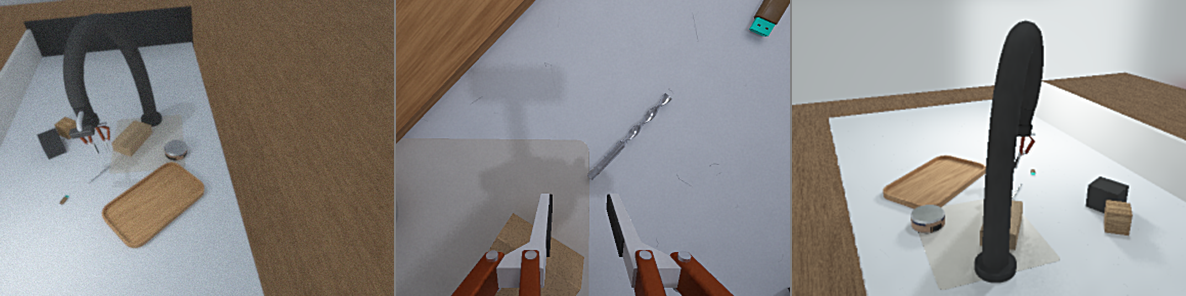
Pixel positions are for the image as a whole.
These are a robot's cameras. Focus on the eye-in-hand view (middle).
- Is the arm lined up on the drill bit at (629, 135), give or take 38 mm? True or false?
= False
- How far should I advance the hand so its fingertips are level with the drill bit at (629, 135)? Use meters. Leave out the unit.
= 0.083
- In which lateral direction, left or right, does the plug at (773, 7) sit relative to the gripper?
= right
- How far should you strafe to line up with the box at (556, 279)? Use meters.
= left 0.015
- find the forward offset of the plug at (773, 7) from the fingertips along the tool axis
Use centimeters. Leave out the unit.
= 8.2
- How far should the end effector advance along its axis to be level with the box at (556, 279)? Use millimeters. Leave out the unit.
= 38
